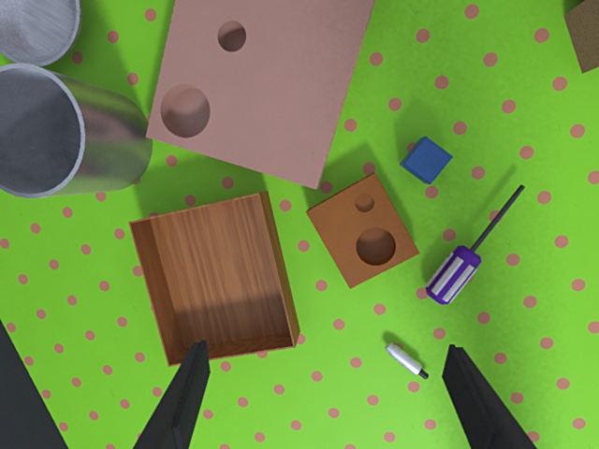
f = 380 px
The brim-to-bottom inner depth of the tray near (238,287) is 3.1 centimetres.
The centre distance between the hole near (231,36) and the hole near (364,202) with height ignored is 16.6 centimetres.
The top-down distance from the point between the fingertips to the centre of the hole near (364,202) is 4.9 centimetres.
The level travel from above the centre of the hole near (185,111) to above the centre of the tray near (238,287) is 14.3 centimetres.
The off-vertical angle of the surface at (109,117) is 0°.
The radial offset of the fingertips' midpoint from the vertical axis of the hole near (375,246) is 3.1 centimetres.
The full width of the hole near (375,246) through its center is 3.2 centimetres.
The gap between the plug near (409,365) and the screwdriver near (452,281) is 5.3 centimetres.
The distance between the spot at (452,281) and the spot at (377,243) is 6.5 centimetres.
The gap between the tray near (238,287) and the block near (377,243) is 3.1 centimetres.
